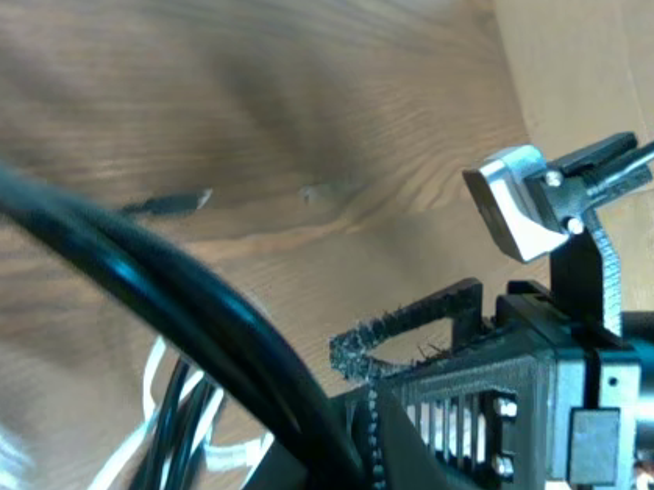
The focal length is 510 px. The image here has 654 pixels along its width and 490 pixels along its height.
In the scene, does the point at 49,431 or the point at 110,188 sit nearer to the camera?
the point at 49,431

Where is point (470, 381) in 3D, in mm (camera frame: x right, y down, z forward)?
(46, 44, 162)

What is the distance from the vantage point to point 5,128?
0.968 feet

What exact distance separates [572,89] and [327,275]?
573 mm

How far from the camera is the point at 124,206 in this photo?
0.335 metres

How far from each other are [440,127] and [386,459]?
2.018ft

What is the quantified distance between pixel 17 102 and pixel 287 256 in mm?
214

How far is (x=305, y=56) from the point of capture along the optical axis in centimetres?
48.4

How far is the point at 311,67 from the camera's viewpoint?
0.486 meters

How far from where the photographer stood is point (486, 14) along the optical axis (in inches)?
31.70

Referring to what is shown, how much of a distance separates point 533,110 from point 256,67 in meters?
0.562

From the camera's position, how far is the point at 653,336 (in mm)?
185

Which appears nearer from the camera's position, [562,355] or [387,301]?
[562,355]

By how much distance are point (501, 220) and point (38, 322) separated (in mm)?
255

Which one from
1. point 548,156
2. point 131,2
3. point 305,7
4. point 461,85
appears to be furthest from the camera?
point 548,156

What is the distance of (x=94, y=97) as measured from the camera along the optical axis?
0.334 meters

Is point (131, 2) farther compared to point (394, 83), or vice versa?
point (394, 83)

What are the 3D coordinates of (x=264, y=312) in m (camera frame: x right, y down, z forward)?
(-0.048, 0.053, 0.398)

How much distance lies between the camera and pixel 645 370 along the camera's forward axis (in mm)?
178

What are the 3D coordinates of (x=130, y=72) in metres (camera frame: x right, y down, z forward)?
(-0.136, -0.119, 0.355)

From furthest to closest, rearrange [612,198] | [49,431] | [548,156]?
[548,156] > [49,431] > [612,198]

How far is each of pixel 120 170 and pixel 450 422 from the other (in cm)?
26.7

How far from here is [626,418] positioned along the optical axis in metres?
0.158
